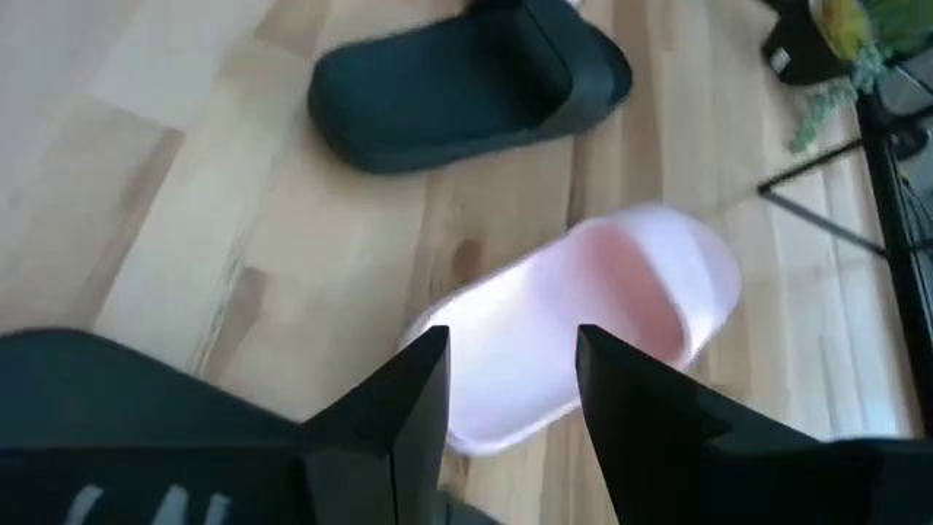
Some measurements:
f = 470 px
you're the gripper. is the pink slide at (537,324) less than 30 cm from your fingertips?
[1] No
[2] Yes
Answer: 2
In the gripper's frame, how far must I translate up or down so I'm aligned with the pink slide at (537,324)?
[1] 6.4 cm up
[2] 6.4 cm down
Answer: 2
